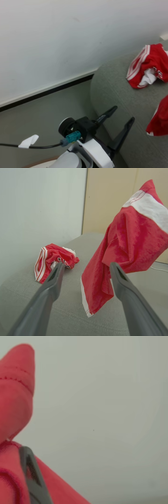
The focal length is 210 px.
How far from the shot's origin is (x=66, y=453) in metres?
0.78

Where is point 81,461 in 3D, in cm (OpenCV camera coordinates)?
(-1.1, 15.4, 81.3)

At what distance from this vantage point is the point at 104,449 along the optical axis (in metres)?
0.85

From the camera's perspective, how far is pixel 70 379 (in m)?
0.77

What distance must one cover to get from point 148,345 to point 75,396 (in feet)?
1.05

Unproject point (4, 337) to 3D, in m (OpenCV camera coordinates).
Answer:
(-0.249, -0.267, 0.656)

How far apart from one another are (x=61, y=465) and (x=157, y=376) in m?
0.49

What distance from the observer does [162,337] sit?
0.89 metres

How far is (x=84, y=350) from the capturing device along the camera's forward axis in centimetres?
77.5

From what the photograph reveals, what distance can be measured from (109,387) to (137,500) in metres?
0.48

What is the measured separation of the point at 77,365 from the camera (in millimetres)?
769

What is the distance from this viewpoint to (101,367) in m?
0.81

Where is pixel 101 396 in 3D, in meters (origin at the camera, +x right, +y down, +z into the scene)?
(0.055, -0.085, 0.818)

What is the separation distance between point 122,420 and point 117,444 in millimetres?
92

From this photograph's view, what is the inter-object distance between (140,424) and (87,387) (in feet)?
0.86

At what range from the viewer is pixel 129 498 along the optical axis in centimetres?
92.3

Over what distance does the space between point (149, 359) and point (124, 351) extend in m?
0.10

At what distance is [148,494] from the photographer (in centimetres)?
95.9
